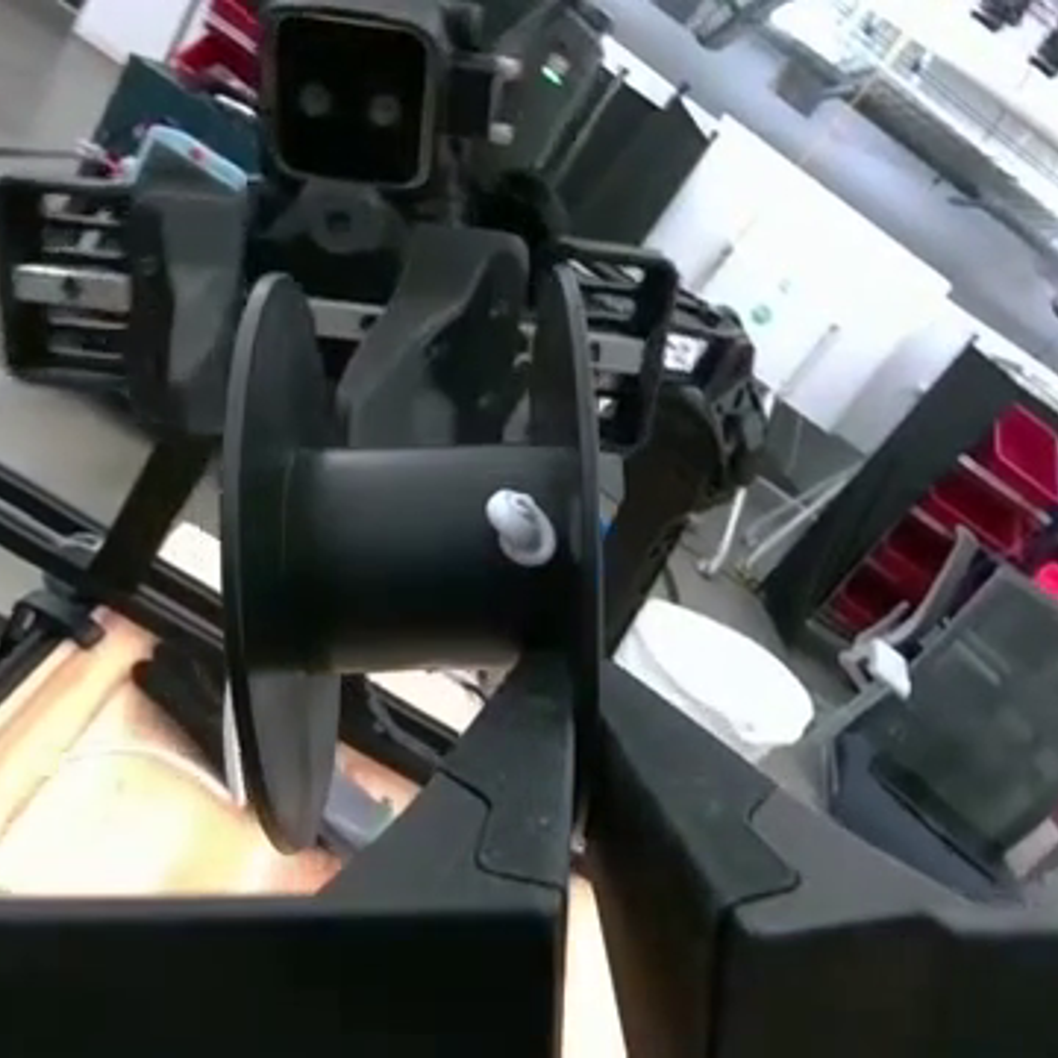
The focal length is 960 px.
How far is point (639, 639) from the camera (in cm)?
189.9
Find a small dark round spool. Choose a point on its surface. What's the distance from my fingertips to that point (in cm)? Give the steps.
Where the fingertips would meet: pixel (578, 696), depth ~ 10.9 cm
Small dark round spool: pixel (374, 586), depth ~ 11.6 cm
Ahead = object depth - fingertip depth = 11.6 - 10.9 = 0.7 cm
Right of the fingertips ~ -2.4 cm
Down from the fingertips ~ -1.2 cm
Distance = sqrt(ahead**2 + right**2 + down**2) = sqrt(0.7**2 + (-2.4)**2 + (-1.2)**2) = 2.8 cm
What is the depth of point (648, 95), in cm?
380.0
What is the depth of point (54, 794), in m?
0.57
